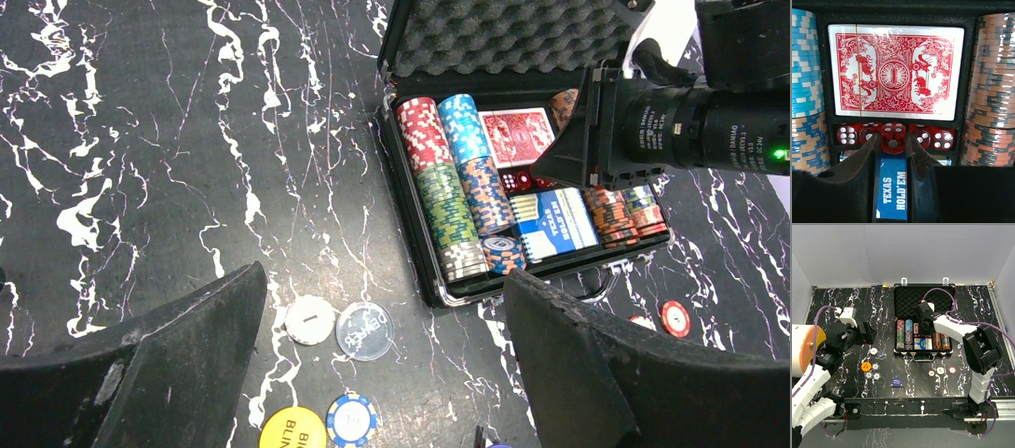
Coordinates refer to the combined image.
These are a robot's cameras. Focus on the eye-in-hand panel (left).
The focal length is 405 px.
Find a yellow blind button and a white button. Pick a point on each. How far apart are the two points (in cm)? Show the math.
Yellow blind button: at (292, 431), depth ≈ 30.0 cm
White button: at (309, 320), depth ≈ 32.5 cm
Difference in the image plane ≈ 7.8 cm
Depth difference = 32.5 - 30.0 = 2.5 cm
Total distance = sqrt(difference in the image plane^2 + depth difference^2) = sqrt(7.8^2 + 2.5^2) = 8.2 cm
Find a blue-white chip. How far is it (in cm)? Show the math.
Location: (351, 420)
Opposite edges: (325, 420), (376, 420)
Size in pixels = 376 - 325 = 51 px
Actual size ≈ 4.1 cm
Depth = focal length * actual size / size in pixels = 405 * 4.1 / 51 = 32.6 cm
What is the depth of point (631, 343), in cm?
8.0
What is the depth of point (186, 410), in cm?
9.4
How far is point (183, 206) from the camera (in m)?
0.327
